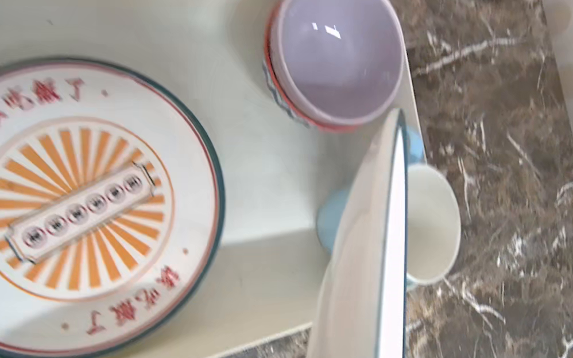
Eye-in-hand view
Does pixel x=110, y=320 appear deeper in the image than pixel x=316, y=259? No.
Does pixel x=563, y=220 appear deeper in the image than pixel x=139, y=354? Yes.
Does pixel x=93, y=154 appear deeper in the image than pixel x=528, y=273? No.
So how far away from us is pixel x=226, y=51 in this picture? Looks like 345mm.
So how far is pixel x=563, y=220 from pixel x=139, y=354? roughly 587mm
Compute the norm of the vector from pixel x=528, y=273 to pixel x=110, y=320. Somewhere around 495mm.
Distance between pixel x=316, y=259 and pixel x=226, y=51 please My estimate is 193mm.
